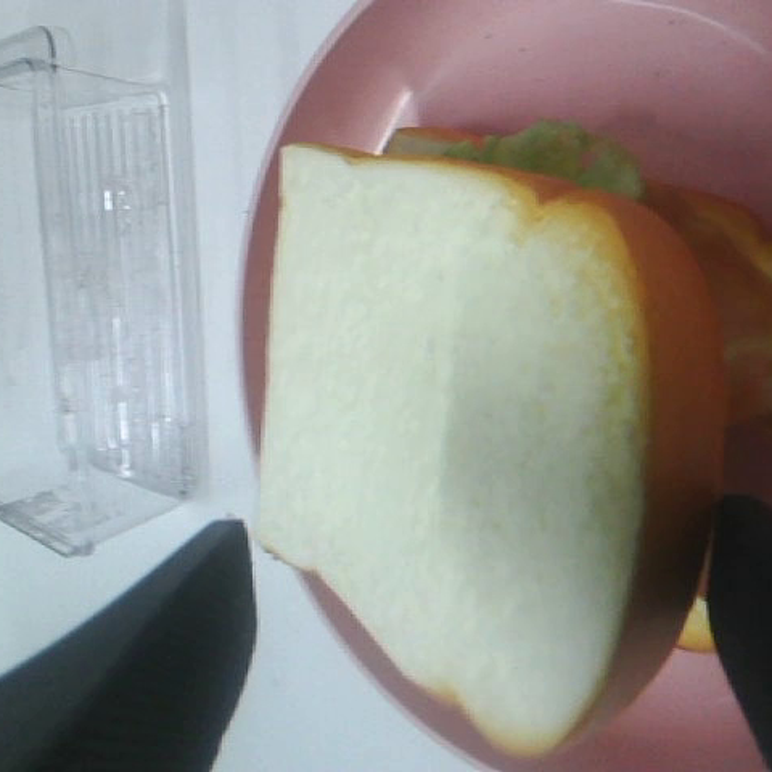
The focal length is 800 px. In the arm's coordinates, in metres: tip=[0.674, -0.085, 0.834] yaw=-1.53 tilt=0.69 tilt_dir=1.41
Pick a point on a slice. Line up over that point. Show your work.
Slice: at (492, 427)
Going straight down, the gripper lands at: (467, 567)
Offset right in the picture ≈ 0.009 m
Offset up in the picture ≈ 0.026 m
Picture right, in the arm's axes = (cos(yaw), sin(yaw)) = (cos(-1.53), sin(-1.53)) = (0.041, -0.999)
Picture up, in the arm's axes = (-sin(yaw), cos(yaw)) = (0.999, 0.041)
Move = offset right × picture right + offset up × picture up = 0.009 × (0.041, -0.999) + 0.026 × (0.999, 0.041) = (0.026, -0.008) m
New position = tip + move = (0.674, -0.085) + (0.026, -0.008) = (0.700, -0.093) m
Distance to move = √(0.026² + (-0.008)²) = 0.027 m
Already lined up (within 0.02 m)? 0.027 ≥ 0.02, so no
